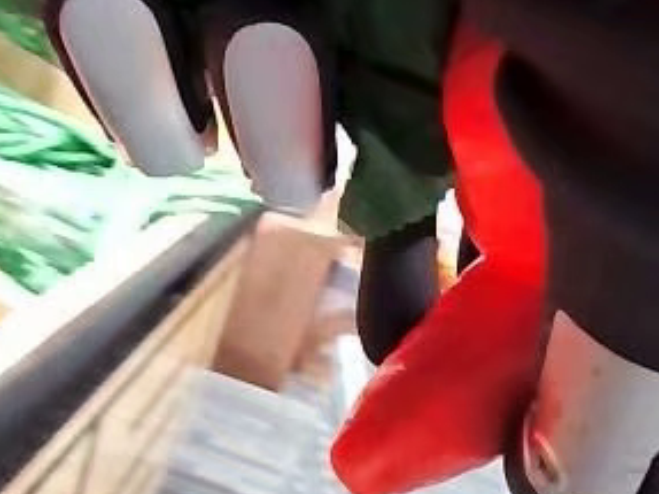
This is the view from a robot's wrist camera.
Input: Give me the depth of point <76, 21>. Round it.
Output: around 10 cm
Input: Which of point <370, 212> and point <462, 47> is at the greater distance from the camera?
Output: point <370, 212>
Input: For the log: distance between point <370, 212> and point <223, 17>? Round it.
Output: around 5 cm
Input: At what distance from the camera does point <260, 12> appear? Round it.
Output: around 10 cm
